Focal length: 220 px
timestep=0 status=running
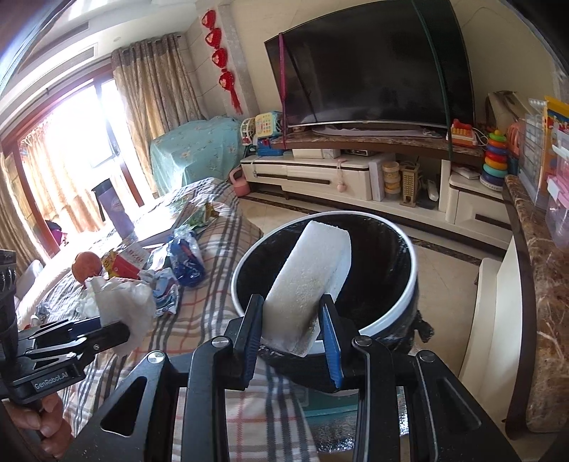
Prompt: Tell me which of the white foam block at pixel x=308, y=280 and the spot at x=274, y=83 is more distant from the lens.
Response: the spot at x=274, y=83

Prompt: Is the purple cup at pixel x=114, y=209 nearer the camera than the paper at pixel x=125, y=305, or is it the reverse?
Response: the paper

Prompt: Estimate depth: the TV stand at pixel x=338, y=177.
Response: 113.9 cm

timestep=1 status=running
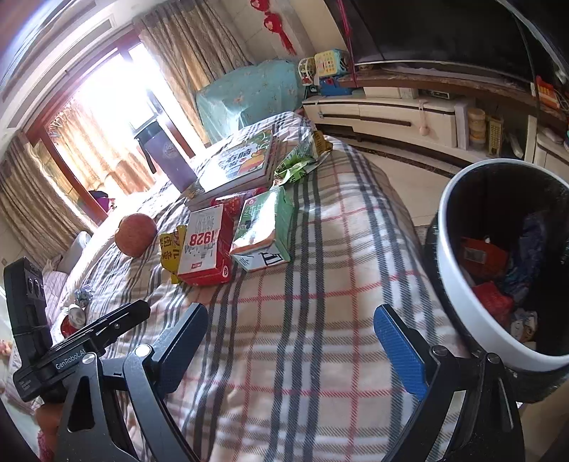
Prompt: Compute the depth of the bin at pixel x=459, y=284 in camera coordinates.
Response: 9.9 cm

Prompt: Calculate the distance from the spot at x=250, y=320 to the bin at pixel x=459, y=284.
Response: 15.9 cm

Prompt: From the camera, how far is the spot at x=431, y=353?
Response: 6.4 cm

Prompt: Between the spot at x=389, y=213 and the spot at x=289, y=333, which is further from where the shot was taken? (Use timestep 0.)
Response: the spot at x=389, y=213

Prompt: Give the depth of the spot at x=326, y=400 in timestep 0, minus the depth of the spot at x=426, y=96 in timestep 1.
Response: -44.6 cm

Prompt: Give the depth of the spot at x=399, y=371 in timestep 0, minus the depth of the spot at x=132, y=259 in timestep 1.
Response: -31.1 cm

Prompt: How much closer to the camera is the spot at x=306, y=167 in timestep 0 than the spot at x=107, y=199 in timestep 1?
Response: 115.1 cm

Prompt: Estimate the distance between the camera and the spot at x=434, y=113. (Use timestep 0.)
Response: 71.2 cm

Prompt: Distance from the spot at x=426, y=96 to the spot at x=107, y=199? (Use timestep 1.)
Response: 382.6 cm

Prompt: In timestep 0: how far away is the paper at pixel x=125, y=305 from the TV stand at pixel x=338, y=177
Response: 115.4 cm

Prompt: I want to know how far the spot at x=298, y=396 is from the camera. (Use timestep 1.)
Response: 11.9 cm

